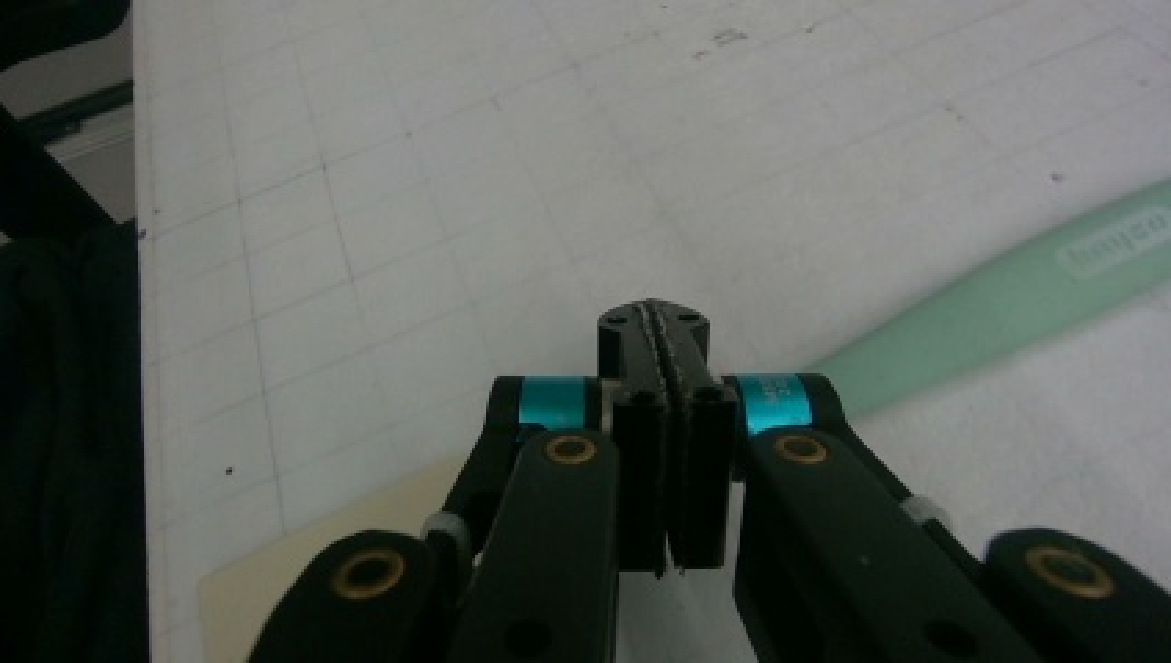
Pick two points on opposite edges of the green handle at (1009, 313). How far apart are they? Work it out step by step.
Actual size ≈ 1.8 cm
Opposite edges: (987, 264), (1025, 347)
Size in pixels = √((1025 - 987)² + (347 - 264)²) = 91 px
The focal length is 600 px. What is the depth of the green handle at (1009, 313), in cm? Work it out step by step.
Distance = focal length × actual size / size in pixels = 600 × 1.8 / 91 = 11.9 cm
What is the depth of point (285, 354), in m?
0.132
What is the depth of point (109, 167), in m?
1.054
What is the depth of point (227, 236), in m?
0.150
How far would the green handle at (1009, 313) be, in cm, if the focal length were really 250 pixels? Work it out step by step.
Distance = focal length × actual size / size in pixels = 250 × 1.8 / 91 = 4.9 cm
